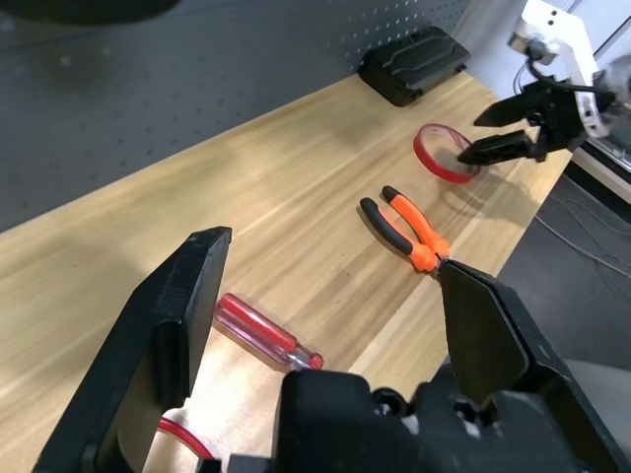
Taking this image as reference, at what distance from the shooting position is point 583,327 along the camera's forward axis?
45.12 inches

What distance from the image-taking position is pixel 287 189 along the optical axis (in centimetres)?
37.0

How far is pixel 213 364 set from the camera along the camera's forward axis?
0.263 metres

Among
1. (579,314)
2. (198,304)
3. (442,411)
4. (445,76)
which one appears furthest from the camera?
(579,314)

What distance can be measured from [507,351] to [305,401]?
56mm

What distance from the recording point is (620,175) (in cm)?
163.3

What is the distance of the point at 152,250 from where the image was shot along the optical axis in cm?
30.3

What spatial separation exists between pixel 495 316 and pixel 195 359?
74 millimetres

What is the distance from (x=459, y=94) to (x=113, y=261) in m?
0.511

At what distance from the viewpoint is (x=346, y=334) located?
295 mm

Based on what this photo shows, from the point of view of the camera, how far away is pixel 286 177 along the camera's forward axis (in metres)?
0.380

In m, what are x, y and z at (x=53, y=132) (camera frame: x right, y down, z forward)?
(-0.162, -0.067, 0.243)

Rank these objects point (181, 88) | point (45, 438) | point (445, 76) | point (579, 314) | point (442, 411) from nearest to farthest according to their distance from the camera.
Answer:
point (442, 411) → point (45, 438) → point (181, 88) → point (445, 76) → point (579, 314)

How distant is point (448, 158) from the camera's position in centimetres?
46.7

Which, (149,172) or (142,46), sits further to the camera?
(149,172)

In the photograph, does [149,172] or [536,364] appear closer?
[536,364]

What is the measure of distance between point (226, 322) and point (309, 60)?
0.280m

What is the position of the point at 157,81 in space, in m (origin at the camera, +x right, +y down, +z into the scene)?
(-0.109, -0.112, 0.273)

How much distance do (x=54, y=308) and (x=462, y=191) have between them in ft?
1.298

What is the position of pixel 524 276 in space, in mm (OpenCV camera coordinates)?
(672, 119, 1222)

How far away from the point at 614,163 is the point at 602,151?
6.9cm

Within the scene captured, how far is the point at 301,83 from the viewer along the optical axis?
42.5cm

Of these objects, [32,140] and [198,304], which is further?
[32,140]
